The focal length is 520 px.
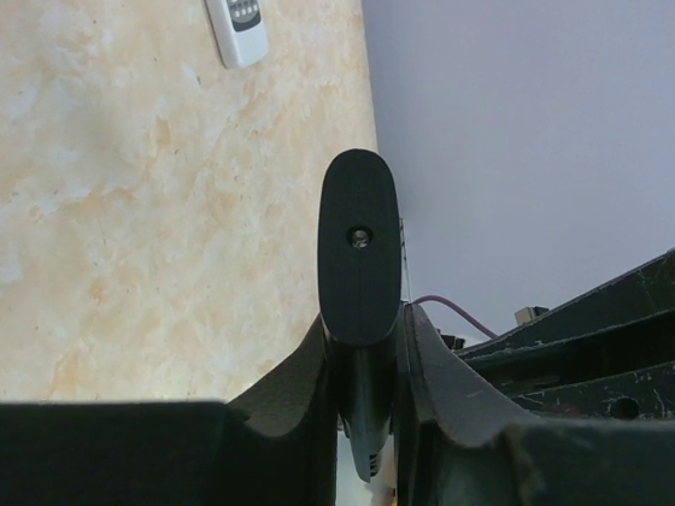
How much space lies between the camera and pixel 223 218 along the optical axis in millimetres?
424

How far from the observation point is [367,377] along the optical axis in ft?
0.325

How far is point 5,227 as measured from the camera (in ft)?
0.855

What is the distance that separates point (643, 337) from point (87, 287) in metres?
0.283

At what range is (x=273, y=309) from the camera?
502mm

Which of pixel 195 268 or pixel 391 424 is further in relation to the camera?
pixel 195 268

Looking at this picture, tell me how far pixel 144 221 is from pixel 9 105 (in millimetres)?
104

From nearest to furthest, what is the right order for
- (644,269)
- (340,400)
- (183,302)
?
1. (340,400)
2. (644,269)
3. (183,302)

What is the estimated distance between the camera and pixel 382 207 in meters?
0.095

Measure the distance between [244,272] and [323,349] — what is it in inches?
13.87

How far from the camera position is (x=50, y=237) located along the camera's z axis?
28.3 centimetres

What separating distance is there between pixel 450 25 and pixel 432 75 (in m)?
0.071

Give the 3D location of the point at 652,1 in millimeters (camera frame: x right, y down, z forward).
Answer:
(385, -307, 601)

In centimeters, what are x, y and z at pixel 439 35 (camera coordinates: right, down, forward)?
(14.3, -30.4, 71.4)

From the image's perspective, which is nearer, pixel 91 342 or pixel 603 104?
pixel 91 342

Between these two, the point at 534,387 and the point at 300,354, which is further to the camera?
the point at 534,387

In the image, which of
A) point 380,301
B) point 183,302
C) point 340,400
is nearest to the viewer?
point 380,301

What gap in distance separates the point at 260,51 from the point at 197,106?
85mm

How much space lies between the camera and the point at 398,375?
0.107 meters

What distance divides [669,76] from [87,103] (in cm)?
66.8

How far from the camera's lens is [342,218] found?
9.5 centimetres

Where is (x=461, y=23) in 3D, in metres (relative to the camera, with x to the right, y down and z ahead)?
(0.169, -0.314, 0.696)

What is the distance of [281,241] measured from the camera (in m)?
0.513
